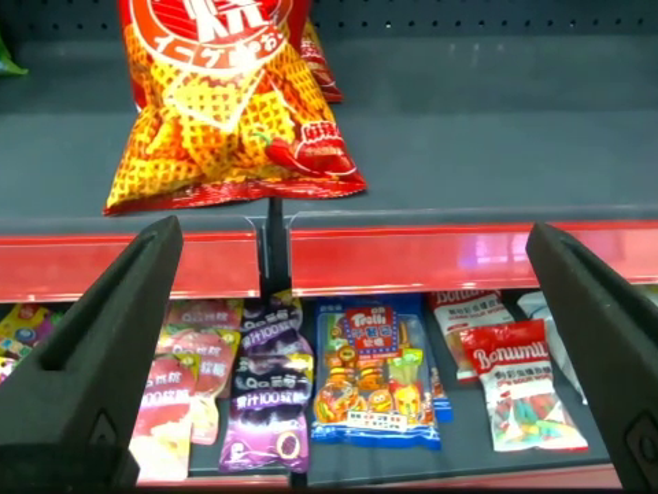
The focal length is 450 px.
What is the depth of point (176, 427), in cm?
55.2
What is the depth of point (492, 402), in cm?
61.3
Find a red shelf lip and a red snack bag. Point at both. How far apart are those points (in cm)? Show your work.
Red shelf lip: at (390, 260), depth ≈ 26.6 cm
Red snack bag: at (506, 347), depth ≈ 65.3 cm
Offset across the image ≈ 26.4 cm
Depth offset = 65.3 − 26.6 = 38.7 cm
Distance = √(offset across the image² + depth offset²) = √(26.4² + 38.7²) = 46.8 cm
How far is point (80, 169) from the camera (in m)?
0.299
